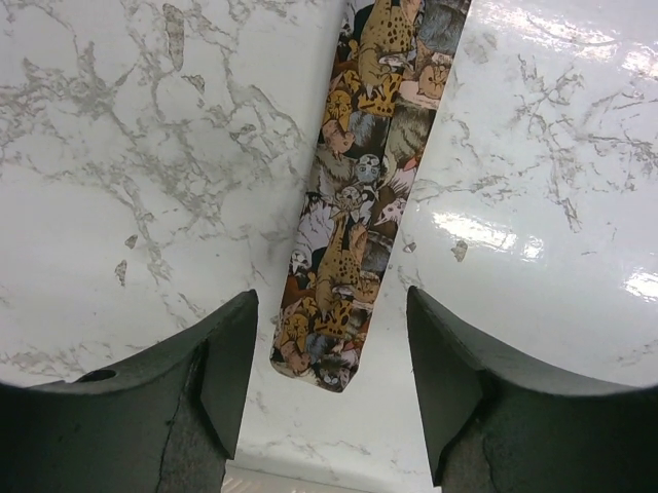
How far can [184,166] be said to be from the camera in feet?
0.658

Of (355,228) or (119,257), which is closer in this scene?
(355,228)

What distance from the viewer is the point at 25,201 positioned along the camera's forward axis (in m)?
0.215

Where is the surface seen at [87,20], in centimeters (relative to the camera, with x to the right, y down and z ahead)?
(-11.2, -10.3, 18.1)

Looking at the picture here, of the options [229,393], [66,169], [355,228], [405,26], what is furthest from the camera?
[66,169]

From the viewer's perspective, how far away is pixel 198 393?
8.7 cm

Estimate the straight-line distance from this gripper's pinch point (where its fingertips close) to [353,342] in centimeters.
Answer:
5.8

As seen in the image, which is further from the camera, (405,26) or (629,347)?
(629,347)

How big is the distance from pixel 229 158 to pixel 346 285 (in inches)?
3.30

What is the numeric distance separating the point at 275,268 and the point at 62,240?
12.0 centimetres

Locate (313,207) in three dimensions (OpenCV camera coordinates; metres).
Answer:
(-0.010, -0.019, 0.188)

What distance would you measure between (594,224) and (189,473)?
0.200m

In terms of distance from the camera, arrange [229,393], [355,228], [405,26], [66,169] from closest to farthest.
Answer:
[229,393], [405,26], [355,228], [66,169]

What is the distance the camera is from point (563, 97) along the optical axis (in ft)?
0.575

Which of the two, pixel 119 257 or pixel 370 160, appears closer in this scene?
pixel 370 160

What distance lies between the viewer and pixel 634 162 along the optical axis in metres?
0.182

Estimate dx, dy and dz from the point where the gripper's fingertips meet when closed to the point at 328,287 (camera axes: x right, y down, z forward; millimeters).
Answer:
(-1, 0, 44)

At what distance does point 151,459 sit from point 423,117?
6.15 inches

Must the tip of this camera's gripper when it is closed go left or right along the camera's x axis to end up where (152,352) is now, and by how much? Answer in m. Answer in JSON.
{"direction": "left", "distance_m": 0.039}

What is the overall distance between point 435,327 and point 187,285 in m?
0.159

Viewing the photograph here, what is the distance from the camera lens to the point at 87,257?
8.78 inches

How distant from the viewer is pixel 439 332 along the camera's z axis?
103mm

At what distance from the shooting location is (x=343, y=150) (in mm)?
177

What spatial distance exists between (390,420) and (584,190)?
166mm

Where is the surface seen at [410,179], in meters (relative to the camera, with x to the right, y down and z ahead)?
(0.034, -0.031, 0.182)

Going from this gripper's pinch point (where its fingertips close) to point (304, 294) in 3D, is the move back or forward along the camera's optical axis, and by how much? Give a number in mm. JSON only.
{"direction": "forward", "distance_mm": 47}

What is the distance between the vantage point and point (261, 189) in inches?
7.92
